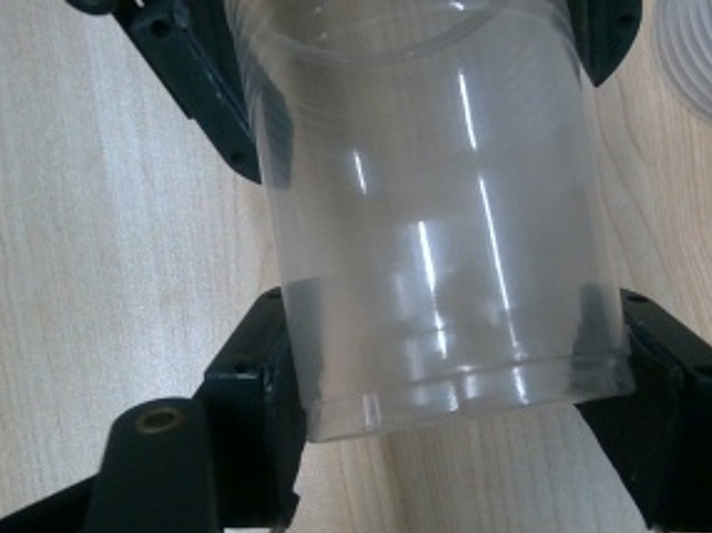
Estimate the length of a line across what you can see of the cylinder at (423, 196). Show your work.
Physical size ≈ 5.0 cm
Edges: (272, 224), (591, 167)
Apparent size = sqrt((591 - 272)^2 + (224 - 167)^2) = 324 px
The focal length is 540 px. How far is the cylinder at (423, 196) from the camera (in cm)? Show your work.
Depth = focal length * physical size / apparent size = 540 * 5.0 / 324 = 8.3 cm
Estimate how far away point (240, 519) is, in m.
0.076
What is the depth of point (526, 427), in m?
0.177
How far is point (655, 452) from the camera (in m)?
0.076
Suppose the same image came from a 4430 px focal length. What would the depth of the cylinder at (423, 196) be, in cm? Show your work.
Depth = focal length * physical size / apparent size = 4430 * 5.0 / 324 = 68.4 cm
